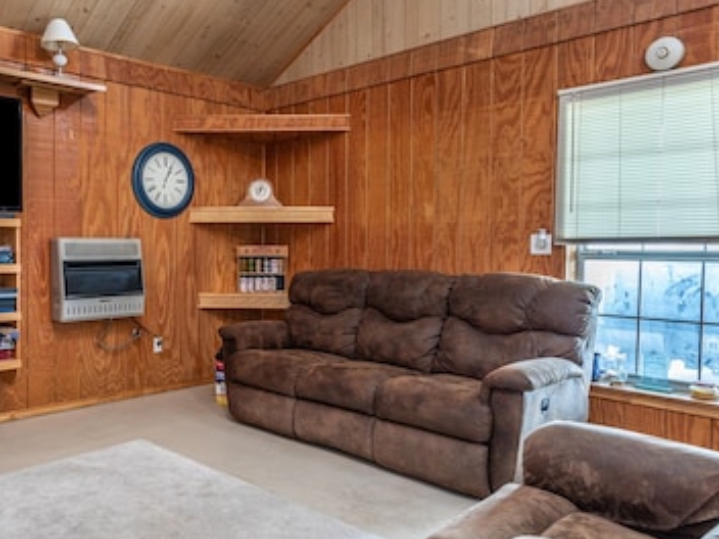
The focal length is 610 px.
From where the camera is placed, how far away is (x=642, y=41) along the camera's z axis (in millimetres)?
3716

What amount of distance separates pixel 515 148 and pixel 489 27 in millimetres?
824

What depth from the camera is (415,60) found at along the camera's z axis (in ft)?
14.9

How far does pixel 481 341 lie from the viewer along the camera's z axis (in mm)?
3682

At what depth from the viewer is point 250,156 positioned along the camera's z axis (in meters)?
5.43

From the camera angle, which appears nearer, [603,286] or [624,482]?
[624,482]

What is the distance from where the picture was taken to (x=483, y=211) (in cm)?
428

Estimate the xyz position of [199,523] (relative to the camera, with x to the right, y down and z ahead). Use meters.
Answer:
(-0.69, 1.08, 2.50)

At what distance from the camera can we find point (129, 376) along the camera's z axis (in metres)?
4.53

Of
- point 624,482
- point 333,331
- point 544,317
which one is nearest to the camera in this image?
point 624,482

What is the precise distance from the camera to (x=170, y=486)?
2837 mm

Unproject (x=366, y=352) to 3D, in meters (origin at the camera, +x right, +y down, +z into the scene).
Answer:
(0.02, 0.54, 4.03)

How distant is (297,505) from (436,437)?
784 mm

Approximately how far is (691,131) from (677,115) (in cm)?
12

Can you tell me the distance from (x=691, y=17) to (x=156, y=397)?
13.6ft

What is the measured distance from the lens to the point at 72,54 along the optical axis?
160 inches

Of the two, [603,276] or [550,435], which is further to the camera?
[603,276]

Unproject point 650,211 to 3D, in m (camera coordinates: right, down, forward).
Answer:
(1.56, -0.32, 3.72)

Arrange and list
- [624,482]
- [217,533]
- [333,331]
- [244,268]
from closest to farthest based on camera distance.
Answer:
[624,482] < [217,533] < [333,331] < [244,268]

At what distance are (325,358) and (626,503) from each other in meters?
2.35

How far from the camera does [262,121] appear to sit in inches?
189

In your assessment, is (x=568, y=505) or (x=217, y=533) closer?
(x=568, y=505)

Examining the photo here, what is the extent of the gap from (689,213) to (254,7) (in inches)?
124
